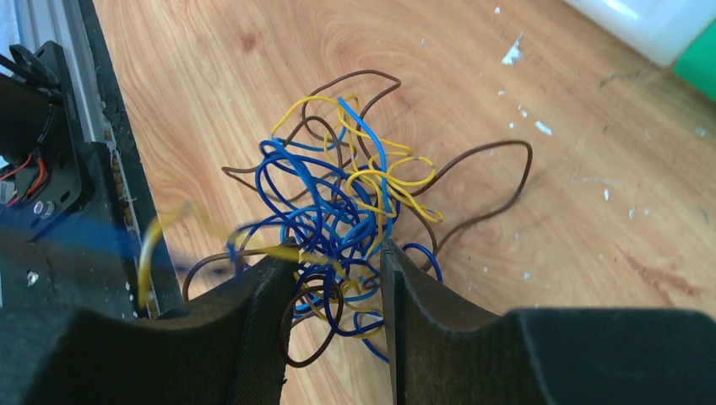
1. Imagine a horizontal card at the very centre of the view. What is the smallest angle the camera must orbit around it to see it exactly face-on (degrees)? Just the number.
27
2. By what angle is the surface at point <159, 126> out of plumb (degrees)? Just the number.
90
